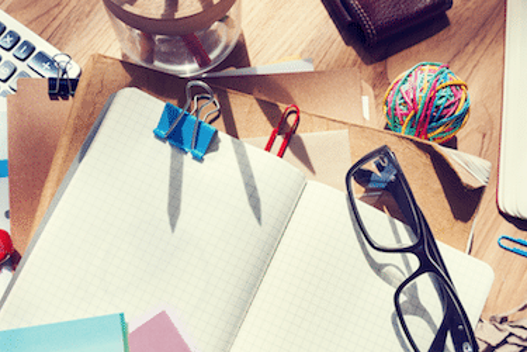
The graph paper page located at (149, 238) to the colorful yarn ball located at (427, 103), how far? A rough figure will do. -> Roughly 194mm.
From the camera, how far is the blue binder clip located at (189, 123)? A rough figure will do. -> Roughly 318mm.
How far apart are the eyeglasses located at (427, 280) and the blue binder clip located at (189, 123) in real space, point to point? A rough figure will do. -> Somewhere around 174mm.
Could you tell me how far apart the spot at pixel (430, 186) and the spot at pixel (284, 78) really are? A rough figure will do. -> The distance is about 121mm.
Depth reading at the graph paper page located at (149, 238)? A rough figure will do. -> It's about 312mm away.
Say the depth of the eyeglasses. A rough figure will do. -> About 324mm from the camera.
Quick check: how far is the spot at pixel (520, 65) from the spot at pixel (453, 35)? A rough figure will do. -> Roughly 51mm in a straight line.
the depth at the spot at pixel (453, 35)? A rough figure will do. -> Somewhere near 381mm.
